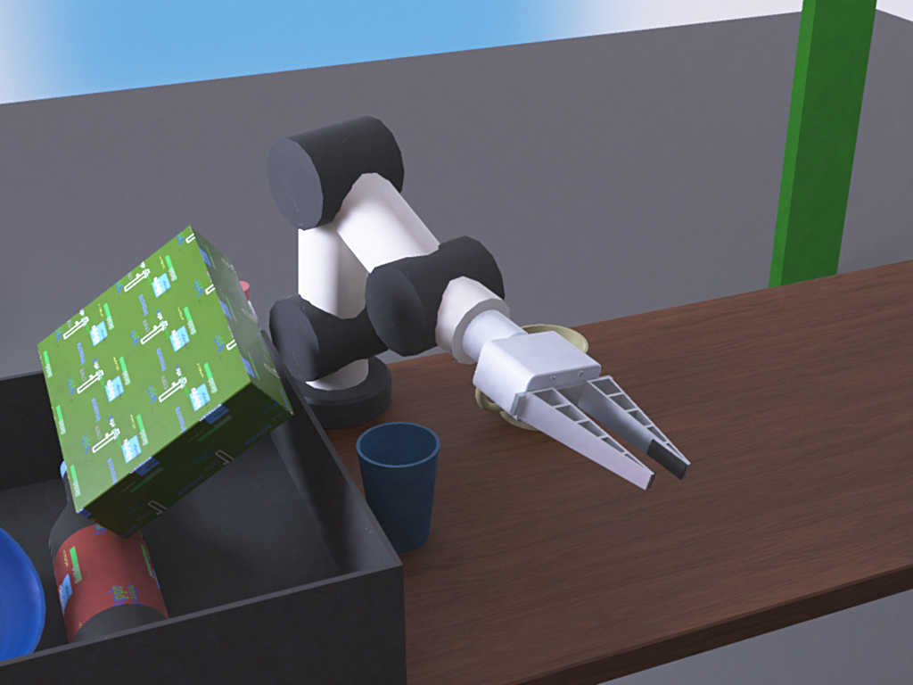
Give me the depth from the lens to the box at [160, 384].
Looks like 102.3cm.
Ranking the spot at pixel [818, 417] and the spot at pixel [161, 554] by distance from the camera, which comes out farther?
Looks like the spot at pixel [818, 417].
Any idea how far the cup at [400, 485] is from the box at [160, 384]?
Just about 22.1cm.
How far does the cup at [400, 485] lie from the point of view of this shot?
Roughly 109.8cm from the viewpoint.
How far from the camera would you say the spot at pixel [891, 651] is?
238.9cm or so.
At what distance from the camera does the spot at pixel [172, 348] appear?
I'd estimate 103.7cm.
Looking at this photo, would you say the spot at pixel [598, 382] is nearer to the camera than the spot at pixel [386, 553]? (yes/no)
no
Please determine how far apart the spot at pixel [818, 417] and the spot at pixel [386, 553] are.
They're about 58.3cm apart.
